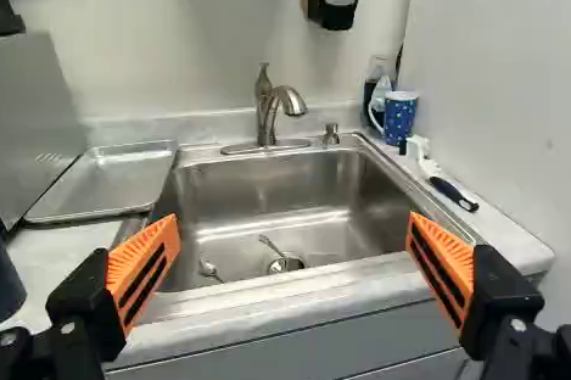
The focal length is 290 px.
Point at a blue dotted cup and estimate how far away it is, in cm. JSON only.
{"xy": [398, 101], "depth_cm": 77.6}
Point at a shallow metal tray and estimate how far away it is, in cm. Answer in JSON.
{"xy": [115, 180], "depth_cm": 67.9}
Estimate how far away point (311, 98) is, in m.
0.918
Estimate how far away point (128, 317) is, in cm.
12.7
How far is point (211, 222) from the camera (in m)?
0.810
